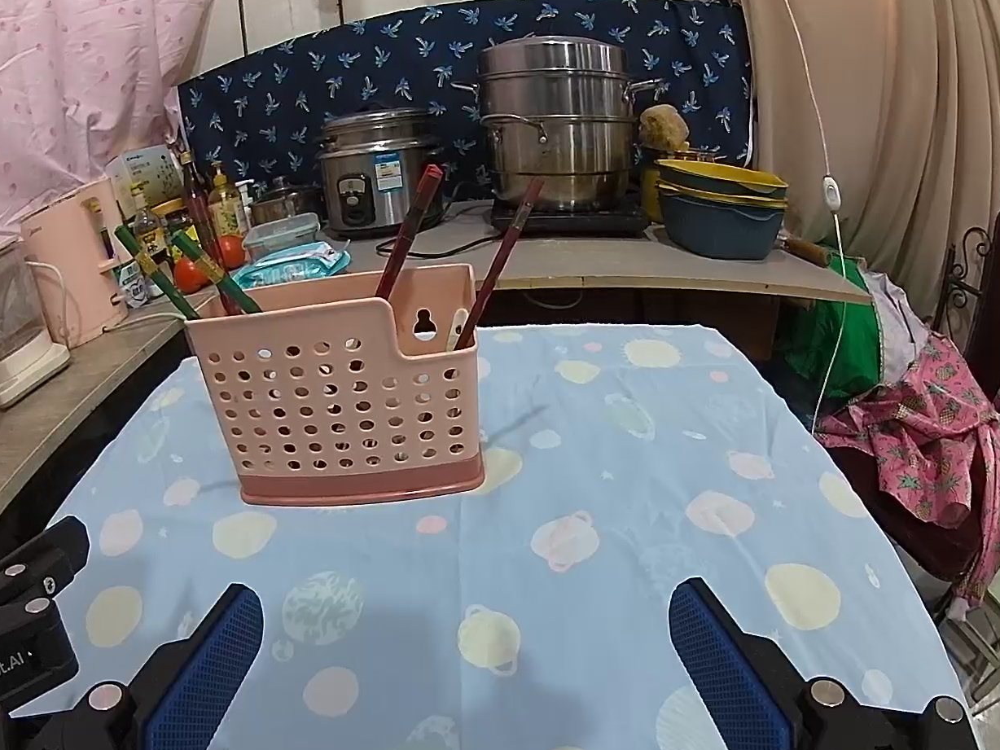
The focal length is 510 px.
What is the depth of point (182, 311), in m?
0.28
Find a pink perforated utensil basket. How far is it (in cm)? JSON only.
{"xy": [339, 395], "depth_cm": 30.6}
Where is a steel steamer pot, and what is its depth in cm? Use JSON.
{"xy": [556, 101], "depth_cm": 68.0}
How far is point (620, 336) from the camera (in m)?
0.54
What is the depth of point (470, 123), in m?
1.01
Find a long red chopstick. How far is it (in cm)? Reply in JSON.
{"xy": [489, 281], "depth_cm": 32.0}
